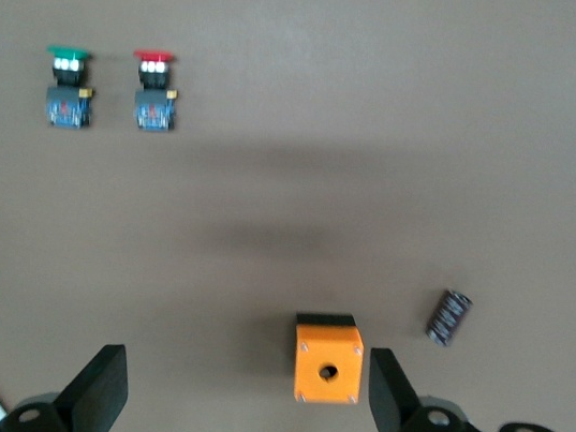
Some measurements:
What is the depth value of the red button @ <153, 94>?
approximately 16.2 inches
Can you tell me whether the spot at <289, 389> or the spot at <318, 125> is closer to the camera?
the spot at <318, 125>
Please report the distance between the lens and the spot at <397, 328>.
approximately 20.7 inches
